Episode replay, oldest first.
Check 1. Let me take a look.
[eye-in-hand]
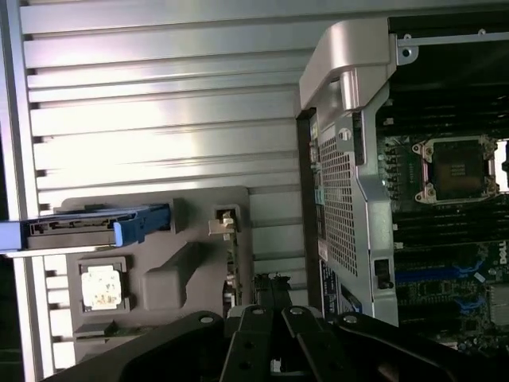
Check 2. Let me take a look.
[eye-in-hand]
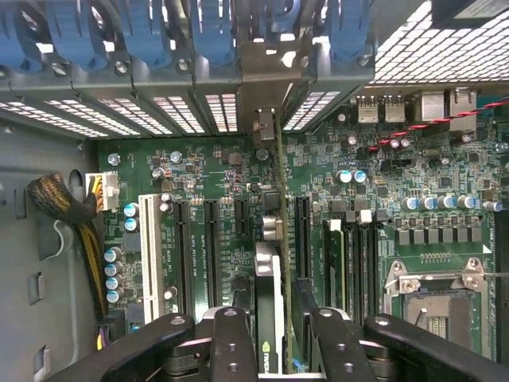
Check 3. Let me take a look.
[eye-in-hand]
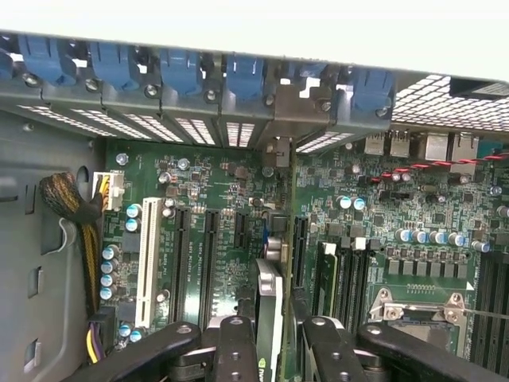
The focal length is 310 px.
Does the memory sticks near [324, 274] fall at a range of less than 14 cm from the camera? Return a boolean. false
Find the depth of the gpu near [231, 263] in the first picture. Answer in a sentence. The gpu near [231, 263] in the first picture sits 30.2 cm from the camera.
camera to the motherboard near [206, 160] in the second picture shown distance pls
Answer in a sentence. The camera depth at the motherboard near [206, 160] in the second picture shown is 21.4 cm.
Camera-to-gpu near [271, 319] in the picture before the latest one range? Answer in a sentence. In camera coordinates, the gpu near [271, 319] in the picture before the latest one has a depth of 14.2 cm.
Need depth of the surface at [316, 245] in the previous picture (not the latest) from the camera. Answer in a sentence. Measured from the camera, the surface at [316, 245] in the previous picture (not the latest) is 21.7 cm away.
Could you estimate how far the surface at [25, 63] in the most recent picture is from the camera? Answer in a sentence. The range from the camera to the surface at [25, 63] in the most recent picture is 9.4 cm.
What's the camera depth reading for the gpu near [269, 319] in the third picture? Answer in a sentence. The camera is separated from the gpu near [269, 319] in the third picture by 13.6 cm.
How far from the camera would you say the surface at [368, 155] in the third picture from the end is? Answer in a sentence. The camera is separated from the surface at [368, 155] in the third picture from the end by 21.9 cm.
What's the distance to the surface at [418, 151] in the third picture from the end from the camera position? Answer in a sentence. The surface at [418, 151] in the third picture from the end is at a depth of 35.4 cm.
